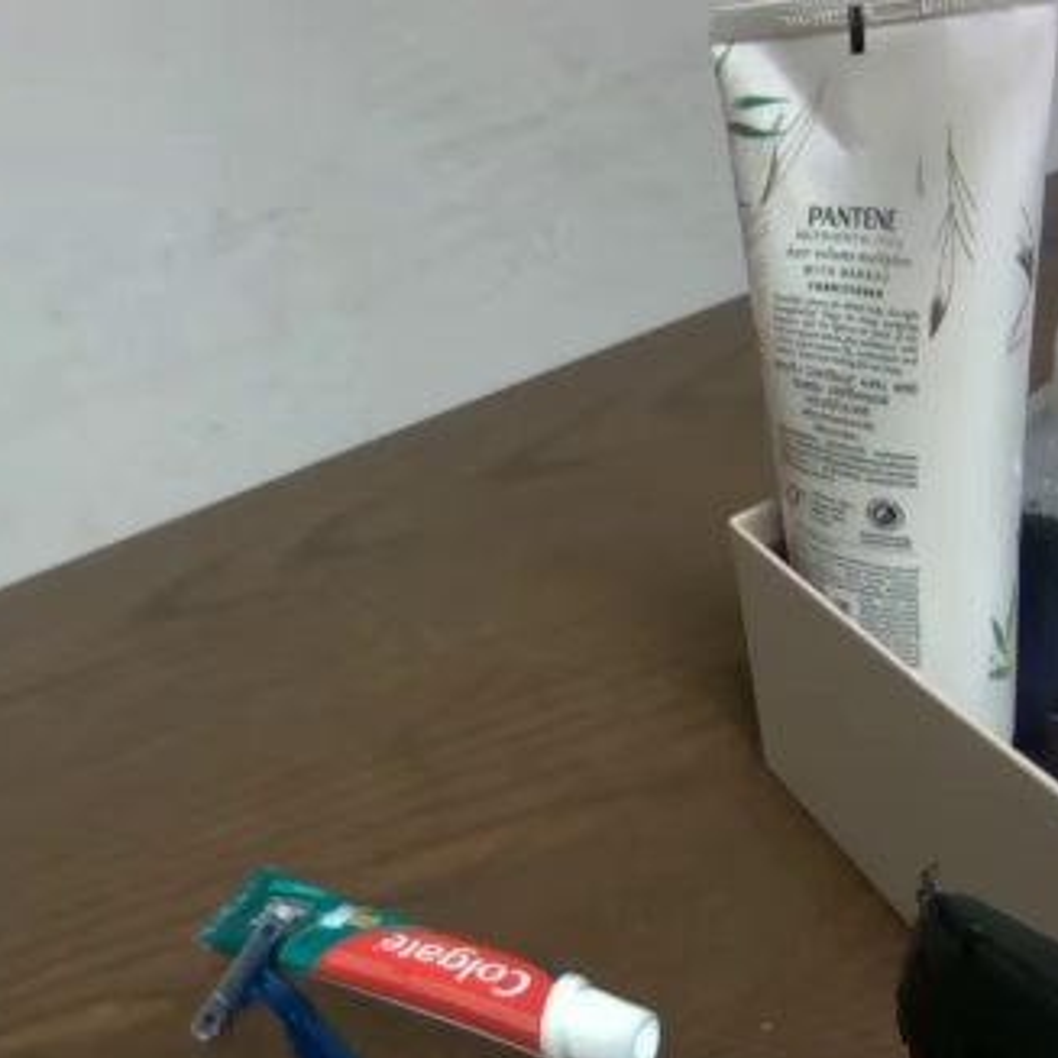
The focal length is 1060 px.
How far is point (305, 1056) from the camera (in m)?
0.284
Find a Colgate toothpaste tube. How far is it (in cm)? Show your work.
Position in the image: (354, 949)
Edges: (422, 1012), (447, 935)
Span in pixels = √((447 - 422)² + (1012 - 935)²) = 81 px
Real span ≈ 2.1 cm
Distance from the camera = focal length × real span / span in pixels = 1060 × 2.1 / 81 = 27.5 cm
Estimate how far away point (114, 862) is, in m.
0.383
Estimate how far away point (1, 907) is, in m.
0.381
